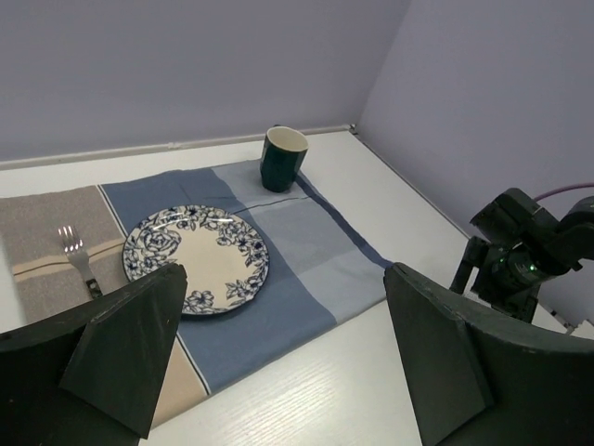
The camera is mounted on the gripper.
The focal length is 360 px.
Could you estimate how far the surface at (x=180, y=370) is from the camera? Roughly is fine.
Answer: Its depth is about 0.44 m.
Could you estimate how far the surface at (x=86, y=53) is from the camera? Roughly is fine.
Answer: Its depth is about 0.57 m.
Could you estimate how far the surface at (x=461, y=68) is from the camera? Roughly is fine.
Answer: Its depth is about 0.80 m.
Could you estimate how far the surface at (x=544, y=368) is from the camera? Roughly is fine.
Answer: Its depth is about 0.05 m.
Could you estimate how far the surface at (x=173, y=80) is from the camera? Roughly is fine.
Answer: Its depth is about 0.68 m.
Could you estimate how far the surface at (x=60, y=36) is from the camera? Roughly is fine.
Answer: Its depth is about 0.54 m.
